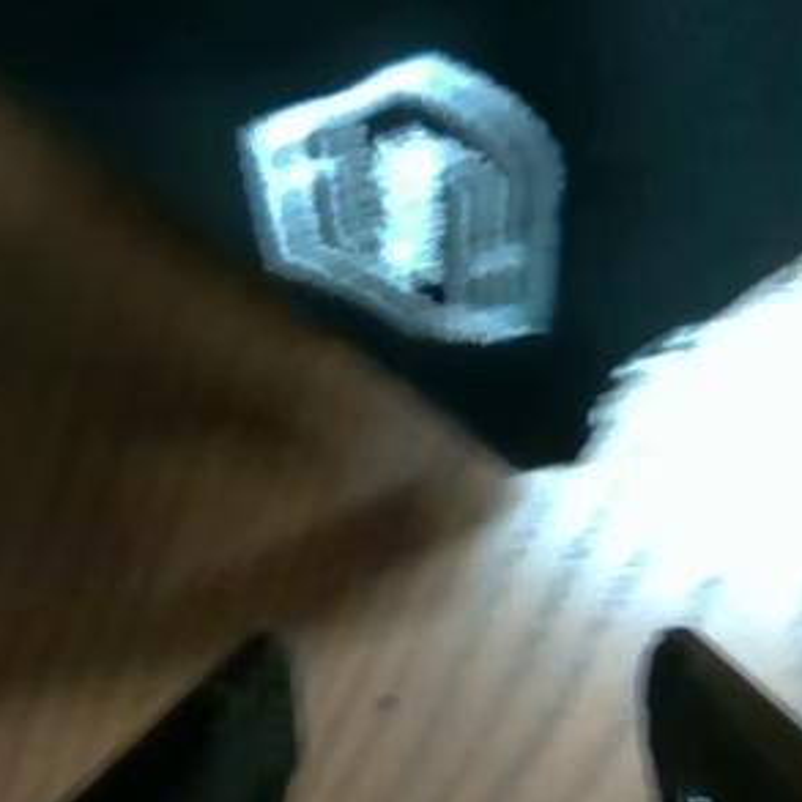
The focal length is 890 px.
[request] Using the black garment at <773, 31> as the anchor, say whether the small white logo is right or left of it in the image.
A: left
B: right
[reply] A
[request] Toward the small white logo, does the black garment at <773, 31> need to move up or down in the image?
A: down
B: up
[reply] A
[request] Is the small white logo too wide to fit in the gripper, which opens to 7 centimetres?
A: No
B: Yes
[reply] A
